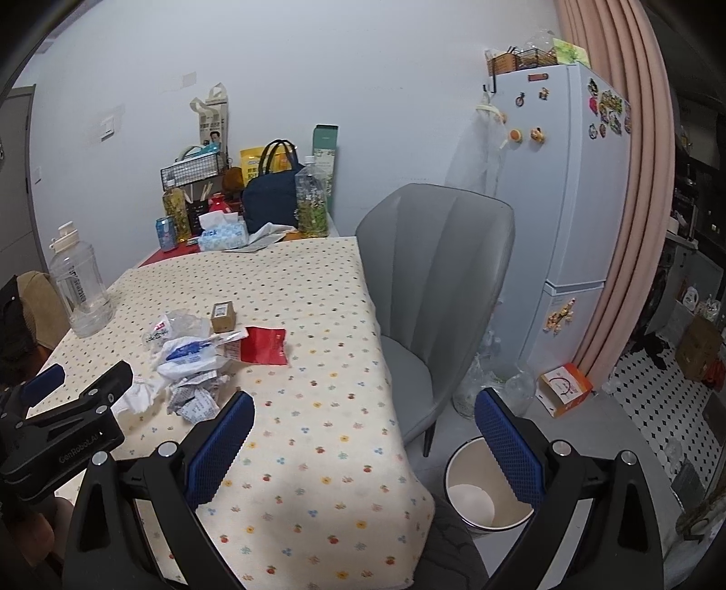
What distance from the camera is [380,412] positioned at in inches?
10.65

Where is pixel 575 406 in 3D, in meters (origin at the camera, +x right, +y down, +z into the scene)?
(1.060, 0.474, 1.029)

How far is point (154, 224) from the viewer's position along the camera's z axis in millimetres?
948

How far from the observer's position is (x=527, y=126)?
75.4 cm

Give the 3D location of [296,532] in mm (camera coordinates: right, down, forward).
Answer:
(-52, 172, 161)

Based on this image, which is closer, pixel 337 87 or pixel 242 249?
pixel 242 249

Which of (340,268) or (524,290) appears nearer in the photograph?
(340,268)

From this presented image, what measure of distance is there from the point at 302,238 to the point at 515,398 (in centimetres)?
93.8

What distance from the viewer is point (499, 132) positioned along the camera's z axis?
881mm

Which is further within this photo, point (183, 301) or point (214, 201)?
point (214, 201)

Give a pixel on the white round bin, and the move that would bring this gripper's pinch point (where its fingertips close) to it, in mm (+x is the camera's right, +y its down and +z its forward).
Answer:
(488, 490), offset (357, 475, 486)

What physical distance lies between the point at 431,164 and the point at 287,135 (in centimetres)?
62.0

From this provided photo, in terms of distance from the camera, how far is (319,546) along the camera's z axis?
0.500ft

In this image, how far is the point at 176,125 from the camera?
75.1 centimetres

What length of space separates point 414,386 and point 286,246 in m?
0.481

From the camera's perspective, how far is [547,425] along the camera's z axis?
0.971 meters

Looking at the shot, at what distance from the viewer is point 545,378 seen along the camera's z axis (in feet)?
3.564

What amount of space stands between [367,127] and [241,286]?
86.9cm
